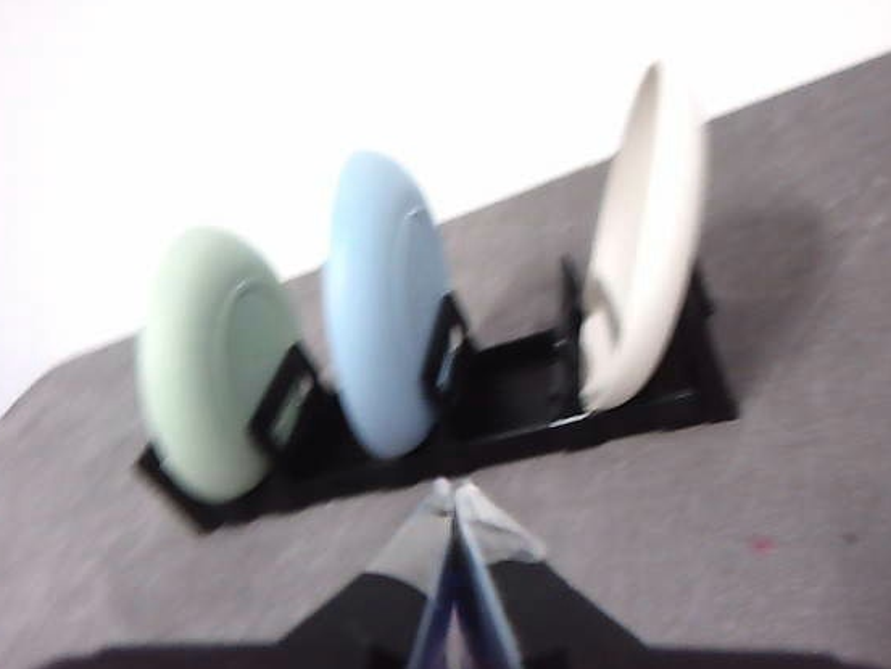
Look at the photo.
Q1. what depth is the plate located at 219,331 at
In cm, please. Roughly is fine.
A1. About 46 centimeters

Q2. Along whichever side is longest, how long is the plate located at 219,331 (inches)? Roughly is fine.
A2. About 7 inches

